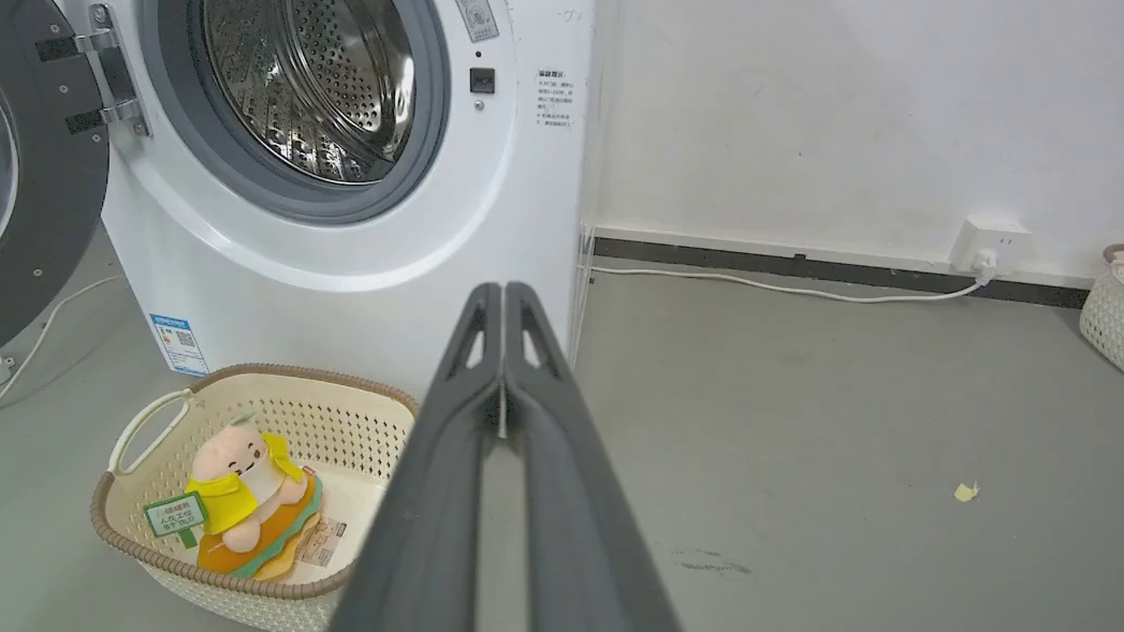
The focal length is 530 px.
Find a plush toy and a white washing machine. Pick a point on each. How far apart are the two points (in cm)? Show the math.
Plush toy: pixel (261, 496), depth ≈ 53.6 cm
White washing machine: pixel (251, 64), depth ≈ 59.7 cm
Gap in the image plane ≈ 46.8 cm
Depth gap = 59.7 - 53.6 = 6.1 cm
Distance = √(gap in the image plane² + depth gap²) = √(46.8² + 6.1²) = 47.2 cm
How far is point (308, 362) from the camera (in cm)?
70.4
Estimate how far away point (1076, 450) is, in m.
0.666
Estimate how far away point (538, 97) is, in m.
0.445
